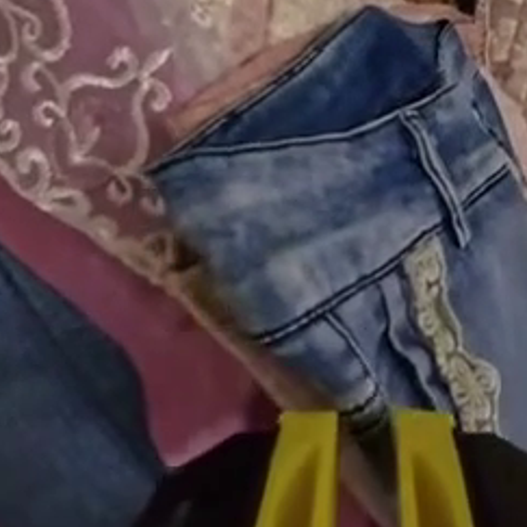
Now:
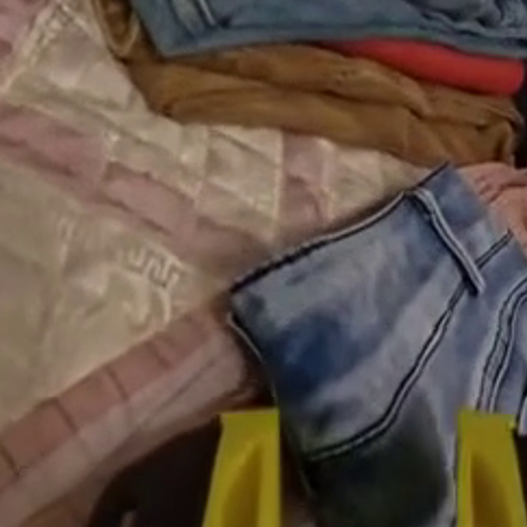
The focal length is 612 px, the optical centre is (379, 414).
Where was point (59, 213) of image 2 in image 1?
out of view
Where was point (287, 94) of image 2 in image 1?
out of view
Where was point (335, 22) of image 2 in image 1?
out of view
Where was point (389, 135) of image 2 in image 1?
out of view
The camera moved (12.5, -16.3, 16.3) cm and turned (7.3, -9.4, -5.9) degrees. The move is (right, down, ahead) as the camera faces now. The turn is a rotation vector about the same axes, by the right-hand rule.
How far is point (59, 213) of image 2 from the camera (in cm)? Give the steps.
In image 1: out of view, so can't triangulate
Depth ≈ 16.1 cm
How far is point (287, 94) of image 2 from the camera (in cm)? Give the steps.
In image 1: out of view, so can't triangulate
Depth ≈ 27.3 cm
